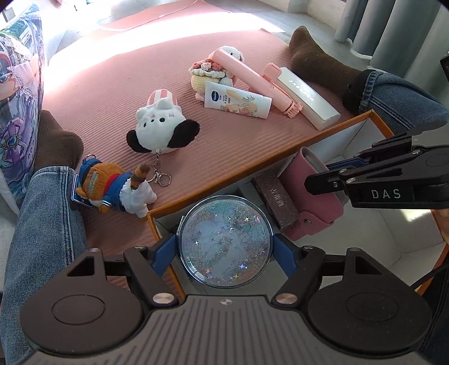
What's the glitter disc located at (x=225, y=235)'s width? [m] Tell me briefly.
The glitter disc located at (x=225, y=235) measures 0.060 m across.
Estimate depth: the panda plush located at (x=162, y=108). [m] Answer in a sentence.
The distance between the lens and the panda plush located at (x=162, y=108) is 0.249 m.
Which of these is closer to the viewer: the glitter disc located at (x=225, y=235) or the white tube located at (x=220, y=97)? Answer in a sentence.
Looking at the glitter disc located at (x=225, y=235) and the white tube located at (x=220, y=97), the camera sits closer to the glitter disc.
